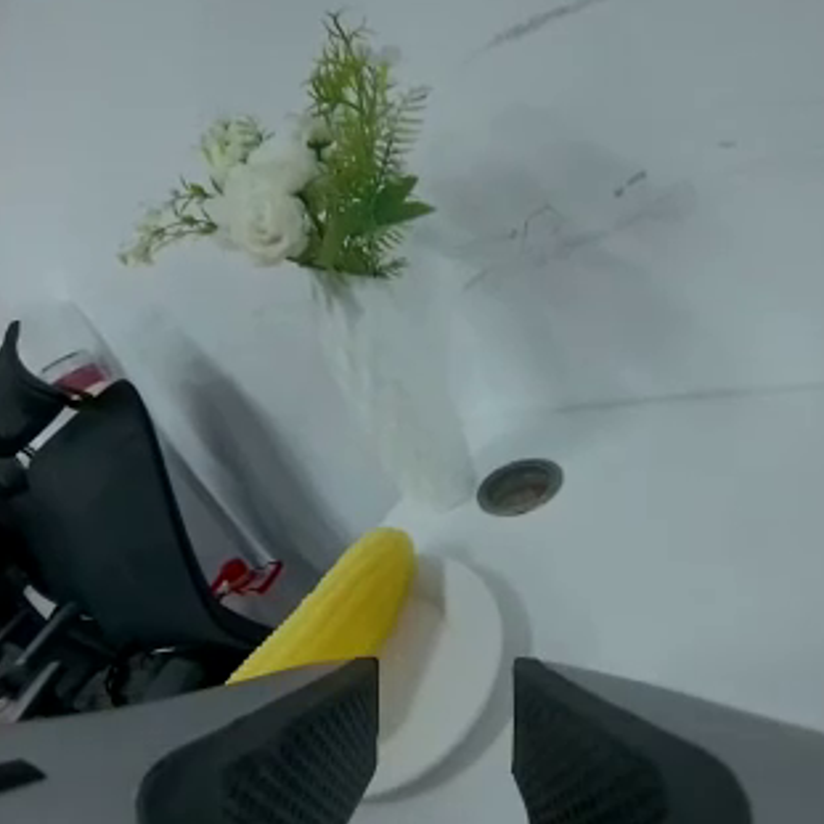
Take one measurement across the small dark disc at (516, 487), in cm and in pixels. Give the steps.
Physical size ≈ 6.7 cm
Edge pixels: (478, 487), (560, 487)
Size in the image = 560 - 478 = 82 px
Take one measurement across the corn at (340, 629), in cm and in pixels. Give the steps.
Physical size ≈ 5.2 cm
Edge pixels: (306, 597), (372, 659)
Size in the image = √((372 - 306)² + (659 - 597)²) = 91 px
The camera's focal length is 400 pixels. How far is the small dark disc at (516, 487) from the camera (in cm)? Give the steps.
Distance = focal length × physical size / size in the image = 400 × 6.7 / 82 = 32.7 cm
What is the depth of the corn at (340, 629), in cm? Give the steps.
Distance = focal length × physical size / size in the image = 400 × 5.2 / 91 = 22.9 cm
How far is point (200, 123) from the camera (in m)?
0.360
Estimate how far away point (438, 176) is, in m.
0.304
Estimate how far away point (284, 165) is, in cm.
16.7
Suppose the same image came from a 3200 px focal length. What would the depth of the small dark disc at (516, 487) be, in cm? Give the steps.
Distance = focal length × physical size / size in the image = 3200 × 6.7 / 82 = 261.5 cm
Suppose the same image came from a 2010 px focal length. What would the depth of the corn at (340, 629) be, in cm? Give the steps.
Distance = focal length × physical size / size in the image = 2010 × 5.2 / 91 = 114.9 cm
